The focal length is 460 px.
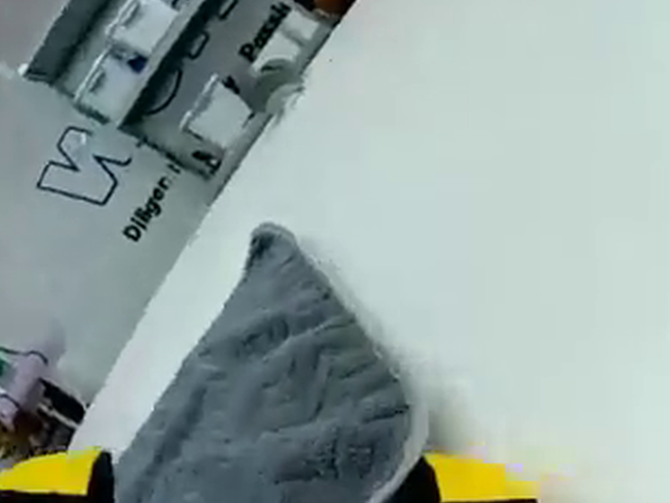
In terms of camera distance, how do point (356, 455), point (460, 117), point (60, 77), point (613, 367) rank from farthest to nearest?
point (60, 77) → point (460, 117) → point (356, 455) → point (613, 367)

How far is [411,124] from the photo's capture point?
26.8 cm

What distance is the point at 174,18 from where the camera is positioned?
197.9 centimetres

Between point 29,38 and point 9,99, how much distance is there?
0.45 meters

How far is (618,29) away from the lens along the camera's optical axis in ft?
0.45

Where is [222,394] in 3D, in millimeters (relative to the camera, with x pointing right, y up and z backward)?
(-69, -92, -278)

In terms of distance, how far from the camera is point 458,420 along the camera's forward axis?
121mm

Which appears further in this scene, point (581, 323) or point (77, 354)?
point (77, 354)

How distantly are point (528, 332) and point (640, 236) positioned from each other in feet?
0.13

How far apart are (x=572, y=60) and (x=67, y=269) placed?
3.20 meters

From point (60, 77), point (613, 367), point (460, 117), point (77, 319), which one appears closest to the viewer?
point (613, 367)

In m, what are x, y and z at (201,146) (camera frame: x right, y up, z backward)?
(-0.840, 0.671, -2.782)

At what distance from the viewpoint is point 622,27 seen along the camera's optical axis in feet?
0.44

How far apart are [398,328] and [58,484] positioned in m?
0.13

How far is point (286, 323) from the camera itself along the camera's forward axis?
255 mm

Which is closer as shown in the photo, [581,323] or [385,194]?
[581,323]

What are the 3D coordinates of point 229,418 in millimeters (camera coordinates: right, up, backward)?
(-59, -97, -250)

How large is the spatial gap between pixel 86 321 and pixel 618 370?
3.25 m

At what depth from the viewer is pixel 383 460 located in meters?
0.13

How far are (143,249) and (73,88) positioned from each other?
1.18 meters

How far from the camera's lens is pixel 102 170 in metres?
2.73

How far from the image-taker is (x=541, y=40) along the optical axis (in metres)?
0.18

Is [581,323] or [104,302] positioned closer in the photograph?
[581,323]
